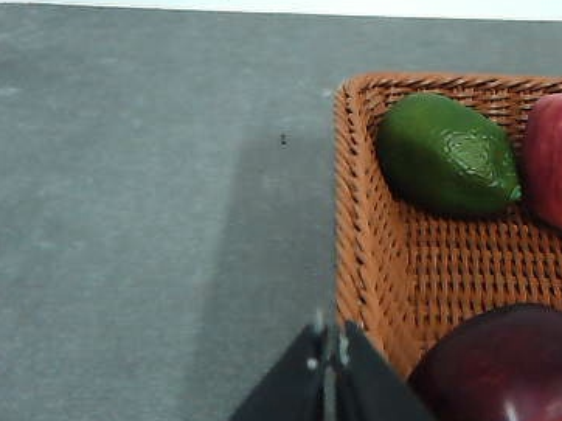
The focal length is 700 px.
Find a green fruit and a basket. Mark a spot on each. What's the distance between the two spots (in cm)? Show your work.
Green fruit: pixel (446, 156), depth ≈ 35.4 cm
Basket: pixel (418, 272), depth ≈ 33.7 cm
Offset in the image plane ≈ 5.8 cm
Depth offset = 35.4 - 33.7 = 1.7 cm
Straight-line distance = √(offset in the image plane² + depth offset²) = √(5.8² + 1.7²) = 6.0 cm
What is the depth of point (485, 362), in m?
0.210
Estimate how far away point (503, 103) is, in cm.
41.6
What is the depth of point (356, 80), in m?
0.401
